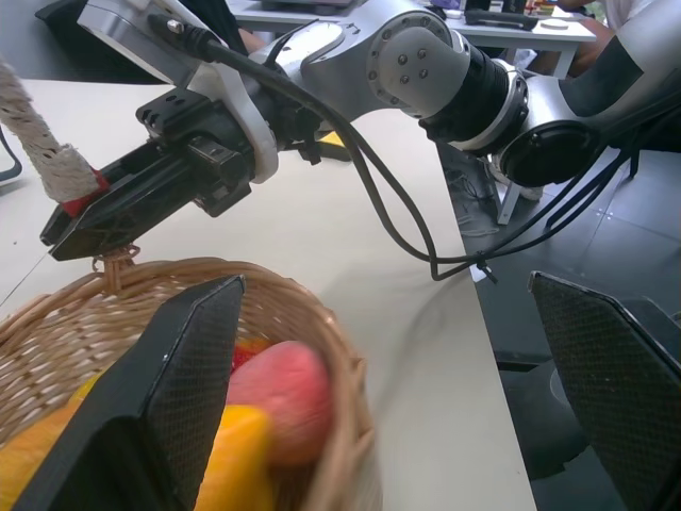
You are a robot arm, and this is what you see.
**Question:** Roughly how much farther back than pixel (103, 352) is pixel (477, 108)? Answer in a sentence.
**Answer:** From the camera, pixel (477, 108) is more distant than pixel (103, 352) by 4.0 centimeters.

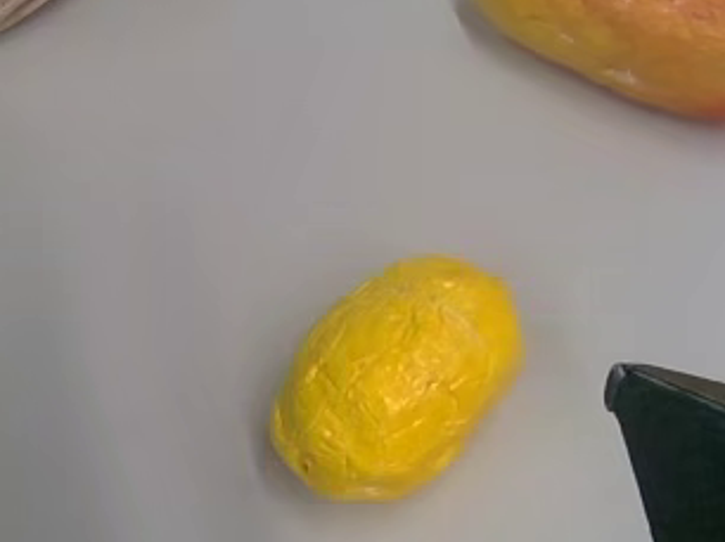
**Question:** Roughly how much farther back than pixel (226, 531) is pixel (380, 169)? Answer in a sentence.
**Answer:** From the camera, pixel (380, 169) is more distant than pixel (226, 531) by 7.0 centimeters.

